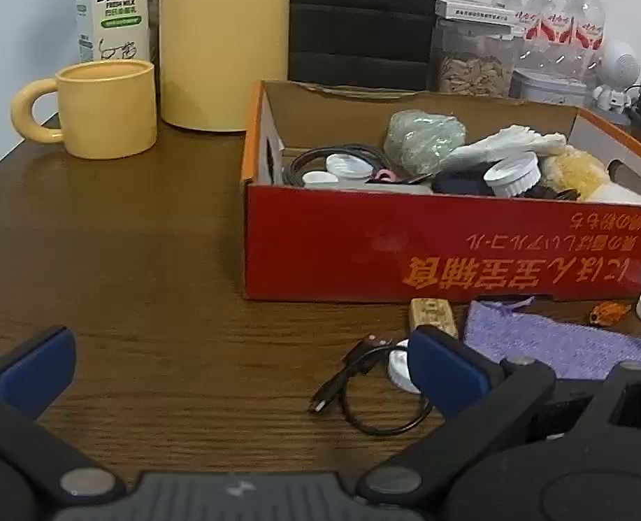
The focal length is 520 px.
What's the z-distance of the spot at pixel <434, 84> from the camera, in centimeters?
Approx. 66.8 centimeters
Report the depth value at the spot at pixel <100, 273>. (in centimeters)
Approx. 29.7 centimeters
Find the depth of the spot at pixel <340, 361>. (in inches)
Approx. 10.1 inches
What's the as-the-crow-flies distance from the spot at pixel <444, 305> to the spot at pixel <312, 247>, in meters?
Approx. 0.080 meters
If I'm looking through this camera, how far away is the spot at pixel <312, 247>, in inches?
Approx. 10.6 inches
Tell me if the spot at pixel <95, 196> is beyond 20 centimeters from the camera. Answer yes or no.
Yes
